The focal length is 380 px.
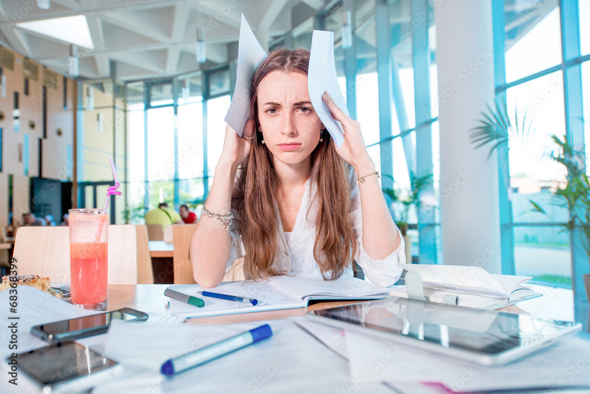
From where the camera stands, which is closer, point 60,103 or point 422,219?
point 422,219

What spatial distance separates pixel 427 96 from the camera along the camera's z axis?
17.0 ft

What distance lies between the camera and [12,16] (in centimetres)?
796

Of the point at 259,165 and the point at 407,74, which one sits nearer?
the point at 259,165

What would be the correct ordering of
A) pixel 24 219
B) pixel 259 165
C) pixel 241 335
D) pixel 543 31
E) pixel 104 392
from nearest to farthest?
pixel 104 392 → pixel 241 335 → pixel 259 165 → pixel 543 31 → pixel 24 219

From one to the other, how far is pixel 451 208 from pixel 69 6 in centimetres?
845

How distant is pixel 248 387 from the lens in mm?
401

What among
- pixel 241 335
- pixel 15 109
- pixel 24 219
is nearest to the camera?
pixel 241 335

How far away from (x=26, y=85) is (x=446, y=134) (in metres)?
9.98

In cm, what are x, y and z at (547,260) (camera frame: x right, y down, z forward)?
(258, 65, 386)

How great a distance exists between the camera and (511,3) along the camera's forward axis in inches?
160

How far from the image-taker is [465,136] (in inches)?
161

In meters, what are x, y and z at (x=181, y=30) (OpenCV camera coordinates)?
(-2.67, -3.91, 8.88)

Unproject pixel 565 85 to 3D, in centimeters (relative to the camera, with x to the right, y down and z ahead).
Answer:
(236, -97, 329)

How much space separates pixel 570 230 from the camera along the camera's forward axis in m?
2.81

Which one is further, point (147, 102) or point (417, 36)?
point (147, 102)

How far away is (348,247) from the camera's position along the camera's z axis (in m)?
1.28

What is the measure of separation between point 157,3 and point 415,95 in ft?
18.8

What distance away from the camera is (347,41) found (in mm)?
5148

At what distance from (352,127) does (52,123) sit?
37.2 feet

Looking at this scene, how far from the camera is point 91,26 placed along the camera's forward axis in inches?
336

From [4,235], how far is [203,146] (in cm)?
537

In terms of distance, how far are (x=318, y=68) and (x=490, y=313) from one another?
2.45 feet
